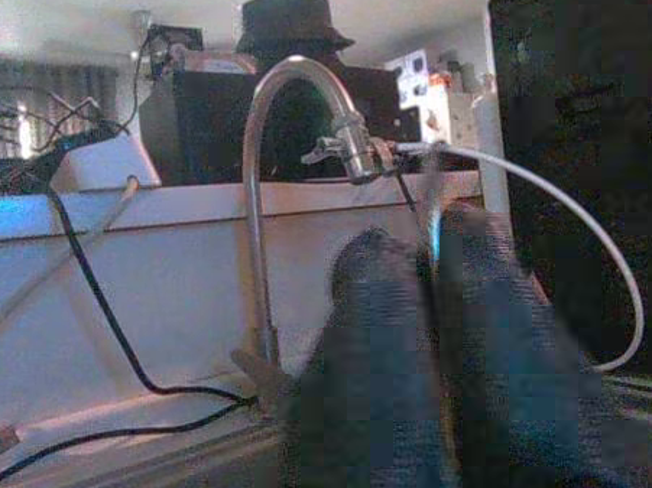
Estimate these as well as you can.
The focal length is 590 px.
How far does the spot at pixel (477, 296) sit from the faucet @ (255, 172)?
51.7 cm

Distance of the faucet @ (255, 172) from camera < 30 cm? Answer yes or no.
No

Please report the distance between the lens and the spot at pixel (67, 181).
52.3 cm

